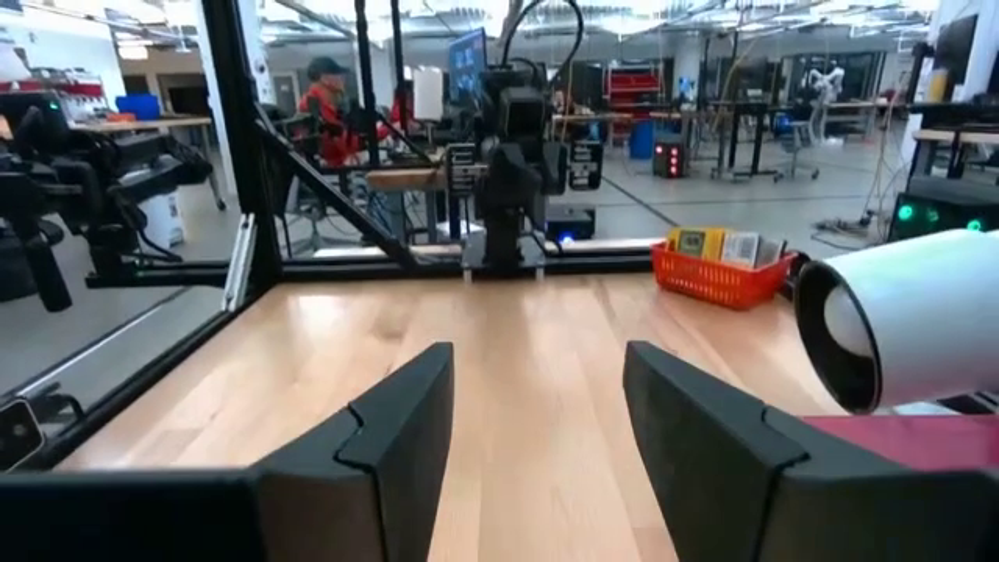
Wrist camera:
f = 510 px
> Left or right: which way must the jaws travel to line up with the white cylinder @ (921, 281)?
Right, I think.
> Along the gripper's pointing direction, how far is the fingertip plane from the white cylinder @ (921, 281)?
Roughly 18.9 cm ahead of the tips.
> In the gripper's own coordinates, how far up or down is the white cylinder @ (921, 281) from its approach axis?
You'd move 5.4 cm down.
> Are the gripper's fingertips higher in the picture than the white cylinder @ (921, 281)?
No.
